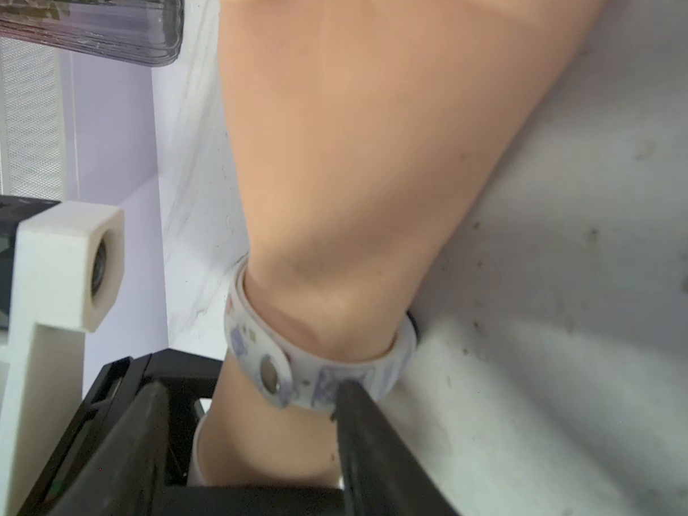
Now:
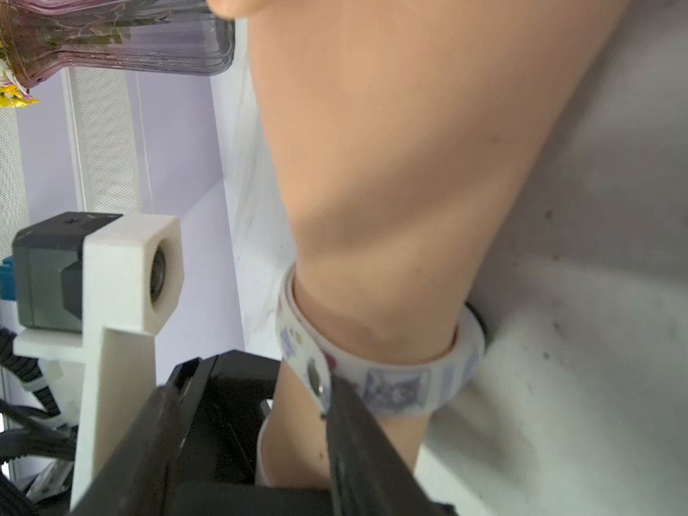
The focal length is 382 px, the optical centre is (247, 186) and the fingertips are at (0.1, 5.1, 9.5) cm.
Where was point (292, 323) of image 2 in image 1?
[245, 321]
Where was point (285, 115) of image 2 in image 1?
[254, 112]
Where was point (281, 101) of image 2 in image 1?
[251, 98]
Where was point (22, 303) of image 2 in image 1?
out of view
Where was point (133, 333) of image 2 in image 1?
[67, 330]
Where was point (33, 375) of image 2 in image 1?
out of view
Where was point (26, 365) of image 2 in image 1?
out of view
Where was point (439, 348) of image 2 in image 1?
[382, 346]
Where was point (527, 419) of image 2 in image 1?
[444, 408]
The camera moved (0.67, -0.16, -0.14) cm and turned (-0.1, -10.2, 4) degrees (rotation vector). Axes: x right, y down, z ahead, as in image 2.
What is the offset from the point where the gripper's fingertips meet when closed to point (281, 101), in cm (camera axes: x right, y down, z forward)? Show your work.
Match in image 1: (251, 98)
Lens distortion: small
Corrected for the turn = (251, 98) rotated by (0.1, 10.2, -4) degrees = (313, 93)
Parallax in x = 313 - 281 = 32 px
Pixels from centre = 313 - 247 = 66 px
Depth = (focal length * move right - pixels from centre * move ahead) / parallax = (382 * 0.67 - 66 * (-0.14)) / 32 = (255.94 - (-9.24)) / 32 = 265.18 / 32 = 8.3 cm
Right of the camera = (x - centre x) * depth / focal length = (281 - 247) * 8.3 / 382 = 0.7 cm
Down from the camera = (y - centre y) * depth / focal length = (101 - 186) * 8.3 / 382 = -1.8 cm
Offset = (right, down, depth) - fingertips = (0.7, -1.8, 8.3) - (0.1, 5.1, 9.5) = (0.6, -6.9, -1.2) cm
Between the fingers? no
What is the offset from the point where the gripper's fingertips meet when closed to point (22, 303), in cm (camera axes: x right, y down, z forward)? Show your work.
Match in image 1: out of view, so can't triangulate
Depth by eye ~ 12.5 cm
Right of the camera ~ -7.4 cm
Down from the camera ~ 3.6 cm
Offset = (right, down, depth) - fingertips = (-7.4, 3.6, 12.5) - (0.1, 5.1, 9.5) = (-7.5, -1.5, 3.0) cm
Between the fingers? no
